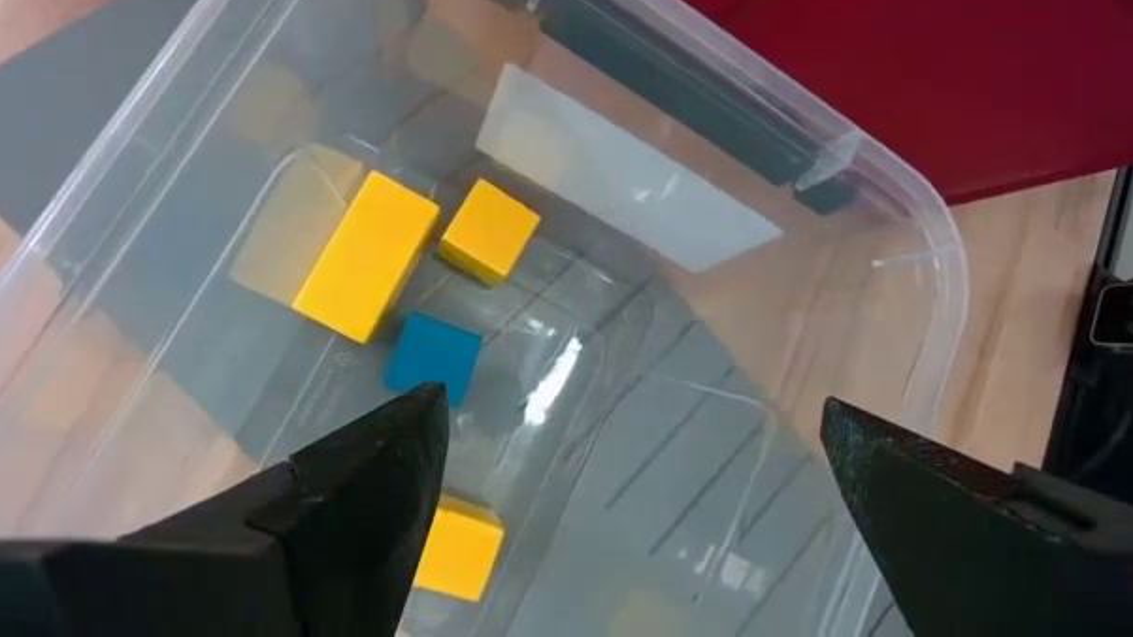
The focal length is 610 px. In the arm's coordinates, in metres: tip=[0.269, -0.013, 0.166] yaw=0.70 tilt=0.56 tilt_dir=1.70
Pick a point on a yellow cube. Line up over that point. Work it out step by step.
Yellow cube: pixel (491, 228)
Going straight down, the gripper lands at: (475, 388)
Offset right in the image ≈ -0.001 m
Offset up in the image ≈ 0.065 m
Image right, in the arm's axes = (cos(yaw), sin(yaw)) = (cos(0.70), sin(0.70)) = (0.765, 0.644)
Image up, in the arm's axes = (-sin(yaw), cos(yaw)) = (-0.644, 0.765)
Move = offset right * image right + offset up * image up = -0.001 * (0.765, 0.644) + 0.065 * (-0.644, 0.765) = (-0.043, 0.049) m
Goal = tip + move = (0.269, -0.013) + (-0.043, 0.049) = (0.226, 0.036) m
Length of the move = sqrt((-0.043)^2 + 0.049^2) = 0.065 m
Already lined up (within 0.02 m)? 0.065 >= 0.02, so no
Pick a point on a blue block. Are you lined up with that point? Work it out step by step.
Blue block: pixel (438, 347)
Going straight down, the gripper lands at: (475, 388)
Offset right in the image ≈ -0.018 m
Offset up in the image ≈ 0.017 m
Image right, in the arm's axes = (cos(yaw), sin(yaw)) = (cos(0.70), sin(0.70)) = (0.765, 0.644)
Image up, in the arm's axes = (-sin(yaw), cos(yaw)) = (-0.644, 0.765)
Move = offset right * image right + offset up * image up = -0.018 * (0.765, 0.644) + 0.017 * (-0.644, 0.765) = (-0.025, 0.001) m
Goal = tip + move = (0.269, -0.013) + (-0.025, 0.001) = (0.244, -0.012) m
Length of the move = sqrt((-0.025)^2 + 0.001^2) = 0.025 m
Lined up (within 0.02 m)? 0.025 >= 0.02, so no
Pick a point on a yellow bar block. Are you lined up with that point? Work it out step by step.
Yellow bar block: pixel (357, 277)
Going straight down, the gripper lands at: (475, 388)
Offset right in the image ≈ -0.050 m
Offset up in the image ≈ 0.043 m
Image right, in the arm's axes = (cos(yaw), sin(yaw)) = (cos(0.70), sin(0.70)) = (0.765, 0.644)
Image up, in the arm's axes = (-sin(yaw), cos(yaw)) = (-0.644, 0.765)
Move = offset right * image right + offset up * image up = -0.050 * (0.765, 0.644) + 0.043 * (-0.644, 0.765) = (-0.066, 0.001) m
Goal = tip + move = (0.269, -0.013) + (-0.066, 0.001) = (0.203, -0.012) m
Length of the move = sqrt((-0.066)^2 + 0.001^2) = 0.066 m
Lined up (within 0.02 m)? 0.066 >= 0.02, so no
